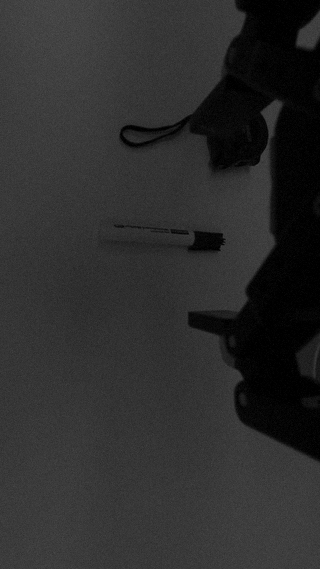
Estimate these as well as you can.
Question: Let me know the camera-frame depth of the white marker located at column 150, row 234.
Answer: Maybe 30.6 centimetres.

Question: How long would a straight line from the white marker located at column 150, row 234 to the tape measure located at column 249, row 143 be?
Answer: My estimate is 14.5 centimetres.

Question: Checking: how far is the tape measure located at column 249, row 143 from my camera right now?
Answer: It's roughly 33.8 centimetres from the lens.

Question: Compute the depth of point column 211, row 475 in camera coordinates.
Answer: It's roughly 33.2 centimetres from the lens.

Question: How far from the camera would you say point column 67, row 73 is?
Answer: Depth: 29.7 centimetres.

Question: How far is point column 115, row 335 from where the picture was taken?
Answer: Roughly 30.1 centimetres.

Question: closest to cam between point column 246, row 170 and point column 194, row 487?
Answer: It looks like point column 194, row 487 is nearer.

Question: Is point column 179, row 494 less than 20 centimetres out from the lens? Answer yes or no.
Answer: No.

